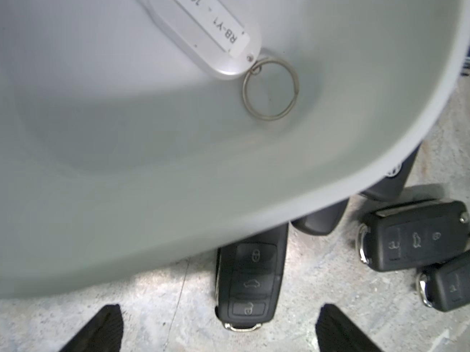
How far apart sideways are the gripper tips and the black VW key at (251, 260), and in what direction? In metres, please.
0.017 metres right
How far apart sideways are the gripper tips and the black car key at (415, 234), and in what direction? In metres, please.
0.110 metres right
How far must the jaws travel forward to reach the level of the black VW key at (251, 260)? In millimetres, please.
Roughly 27 millimetres
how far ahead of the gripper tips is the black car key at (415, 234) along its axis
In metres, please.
Roughly 0.044 metres
